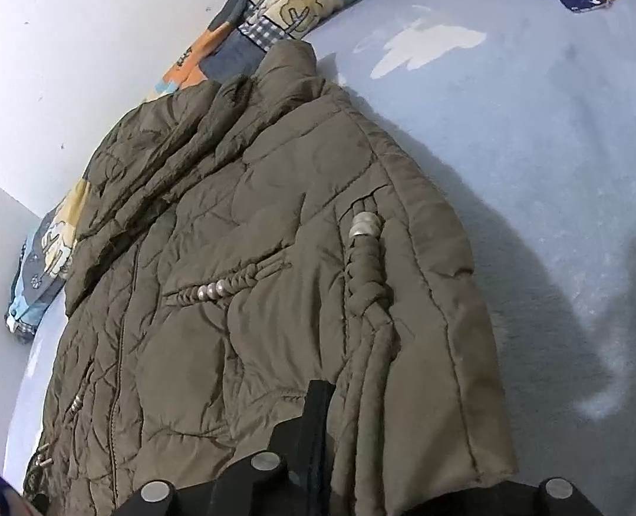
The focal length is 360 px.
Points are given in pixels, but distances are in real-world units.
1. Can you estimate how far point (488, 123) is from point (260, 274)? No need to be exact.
167 mm
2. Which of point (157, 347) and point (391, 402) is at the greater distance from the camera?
point (157, 347)
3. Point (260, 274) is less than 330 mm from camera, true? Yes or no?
yes
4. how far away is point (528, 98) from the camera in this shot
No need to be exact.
192 mm
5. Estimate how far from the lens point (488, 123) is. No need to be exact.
200 mm
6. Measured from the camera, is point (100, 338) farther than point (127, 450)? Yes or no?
yes
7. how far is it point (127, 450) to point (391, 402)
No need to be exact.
213 mm
